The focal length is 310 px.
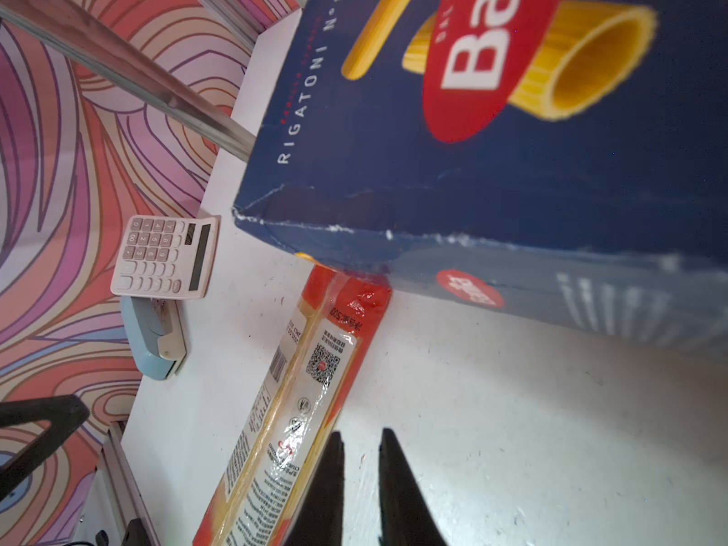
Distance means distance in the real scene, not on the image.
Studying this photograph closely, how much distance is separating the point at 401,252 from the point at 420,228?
0.049 ft

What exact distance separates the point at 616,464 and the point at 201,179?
659 millimetres

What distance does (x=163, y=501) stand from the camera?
0.37 metres

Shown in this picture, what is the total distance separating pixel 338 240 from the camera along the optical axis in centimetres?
9.9

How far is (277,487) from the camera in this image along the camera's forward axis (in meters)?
0.23

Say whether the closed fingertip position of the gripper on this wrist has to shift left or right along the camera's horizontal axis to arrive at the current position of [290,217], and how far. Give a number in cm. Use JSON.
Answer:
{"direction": "left", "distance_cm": 2.2}

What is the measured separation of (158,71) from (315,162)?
0.659 feet

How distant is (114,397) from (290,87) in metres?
0.63

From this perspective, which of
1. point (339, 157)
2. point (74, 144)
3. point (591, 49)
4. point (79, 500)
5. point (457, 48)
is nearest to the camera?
point (591, 49)

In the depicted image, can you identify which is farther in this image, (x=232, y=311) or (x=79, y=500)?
(x=79, y=500)

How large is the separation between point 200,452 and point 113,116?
0.49 m

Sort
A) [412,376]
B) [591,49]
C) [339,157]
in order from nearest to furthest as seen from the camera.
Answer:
[591,49]
[339,157]
[412,376]

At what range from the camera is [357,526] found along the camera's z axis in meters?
0.21

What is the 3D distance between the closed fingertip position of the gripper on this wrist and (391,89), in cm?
10.4

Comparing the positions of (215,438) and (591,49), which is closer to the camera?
(591,49)

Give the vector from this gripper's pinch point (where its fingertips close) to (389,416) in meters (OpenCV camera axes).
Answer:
(0.021, 0.044, 0.121)

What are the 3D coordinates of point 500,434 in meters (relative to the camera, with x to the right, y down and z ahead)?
(0.075, 0.084, 0.172)

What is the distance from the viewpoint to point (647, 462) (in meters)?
0.14

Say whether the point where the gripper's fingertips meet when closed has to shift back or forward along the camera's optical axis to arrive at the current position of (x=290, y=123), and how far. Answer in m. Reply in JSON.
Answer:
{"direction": "forward", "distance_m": 0.033}

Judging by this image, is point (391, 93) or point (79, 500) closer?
point (391, 93)

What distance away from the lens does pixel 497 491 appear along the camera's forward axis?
16.6cm

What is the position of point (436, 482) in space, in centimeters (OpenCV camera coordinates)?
(4.3, 11.8, 18.6)

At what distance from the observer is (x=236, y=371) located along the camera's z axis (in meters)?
0.34

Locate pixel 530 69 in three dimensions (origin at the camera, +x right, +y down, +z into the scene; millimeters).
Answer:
(35, -41, 66)

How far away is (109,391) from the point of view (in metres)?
0.52

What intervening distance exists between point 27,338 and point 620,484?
2.244ft

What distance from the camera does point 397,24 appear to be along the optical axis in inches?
3.99
